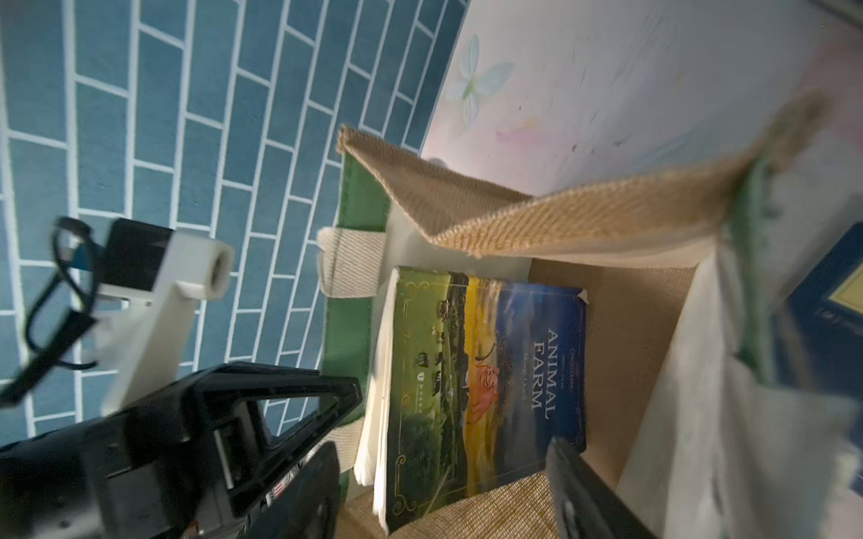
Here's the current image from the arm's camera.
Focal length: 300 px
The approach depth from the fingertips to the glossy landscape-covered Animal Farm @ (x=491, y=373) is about 9.9 centimetres.
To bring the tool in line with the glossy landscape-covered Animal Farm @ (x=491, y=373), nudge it right.
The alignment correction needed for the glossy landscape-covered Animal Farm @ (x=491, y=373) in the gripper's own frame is 3.9 centimetres right and 6.2 centimetres down.
